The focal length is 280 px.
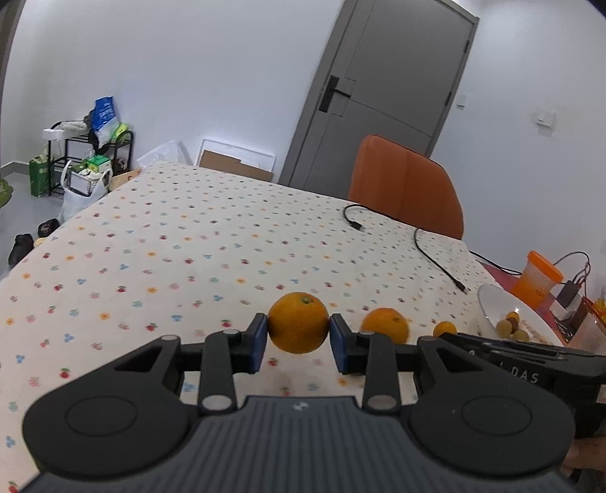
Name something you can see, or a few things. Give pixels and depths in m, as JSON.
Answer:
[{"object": "orange-lidded cup", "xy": [538, 281], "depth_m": 0.428}]

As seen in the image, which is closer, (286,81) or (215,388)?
(215,388)

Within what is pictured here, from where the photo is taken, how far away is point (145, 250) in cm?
24.2

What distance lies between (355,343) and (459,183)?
1.606 meters

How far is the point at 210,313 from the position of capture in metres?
0.211

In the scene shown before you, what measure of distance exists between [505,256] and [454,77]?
50.37 inches

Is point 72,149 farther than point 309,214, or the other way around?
point 72,149

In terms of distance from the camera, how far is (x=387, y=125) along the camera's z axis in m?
1.600

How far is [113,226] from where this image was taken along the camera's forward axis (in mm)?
252

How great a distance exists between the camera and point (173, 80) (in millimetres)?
1356

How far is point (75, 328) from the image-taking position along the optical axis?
143mm

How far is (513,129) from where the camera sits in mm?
987

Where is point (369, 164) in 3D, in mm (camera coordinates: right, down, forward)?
(158, -208, 619)

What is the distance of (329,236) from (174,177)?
0.265m

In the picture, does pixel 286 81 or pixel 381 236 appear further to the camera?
pixel 286 81

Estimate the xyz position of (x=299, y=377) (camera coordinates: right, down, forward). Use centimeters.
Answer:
(-0.1, 8.8, 18.6)

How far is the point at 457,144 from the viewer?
4.704 feet

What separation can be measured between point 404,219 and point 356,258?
1.578ft
